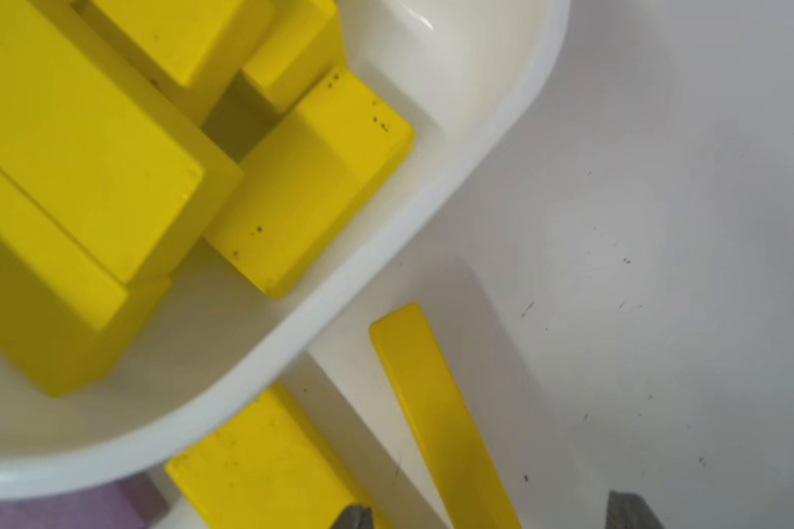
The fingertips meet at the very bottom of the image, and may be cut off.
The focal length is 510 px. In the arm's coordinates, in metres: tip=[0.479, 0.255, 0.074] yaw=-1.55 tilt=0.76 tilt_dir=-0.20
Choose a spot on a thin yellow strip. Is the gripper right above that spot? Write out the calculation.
Thin yellow strip: at (441, 428)
Spot straight below the gripper: (436, 482)
Gap right in the image ≈ 0.001 m
Gap up in the image ≈ 0.013 m
Image right, in the arm's axes = (cos(yaw), sin(yaw)) = (cos(-1.55), sin(-1.55)) = (0.021, -1.000)
Image up, in the arm's axes = (-sin(yaw), cos(yaw)) = (1.000, 0.021)
Move = gap right × image right + gap up × image up = 0.001 × (0.021, -1.000) + 0.013 × (1.000, 0.021) = (0.013, -0.001) m
Target = tip + move = (0.479, 0.255) + (0.013, -0.001) = (0.492, 0.254) m
Length of the move = √(0.013² + (-0.001)²) = 0.013 m
Lined up (within 0.02 m)? 0.013 < 0.02, so yes
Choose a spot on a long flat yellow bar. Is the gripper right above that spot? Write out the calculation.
Long flat yellow bar: at (272, 484)
Spot straight below the gripper: (436, 482)
Gap right in the image ≈ -0.042 m
Gap up in the image ≈ 0.000 m
Image right, in the arm's axes = (cos(yaw), sin(yaw)) = (cos(-1.55), sin(-1.55)) = (0.021, -1.000)
Image up, in the arm's axes = (-sin(yaw), cos(yaw)) = (1.000, 0.021)
Move = gap right × image right + gap up × image up = -0.042 × (0.021, -1.000) + 0.000 × (1.000, 0.021) = (-0.001, 0.042) m
Target = tip + move = (0.479, 0.255) + (-0.001, 0.042) = (0.478, 0.297) m
Length of the move = √((-0.001)² + 0.042²) = 0.042 m
Lined up (within 0.02 m)? 0.042 ≥ 0.02, so no
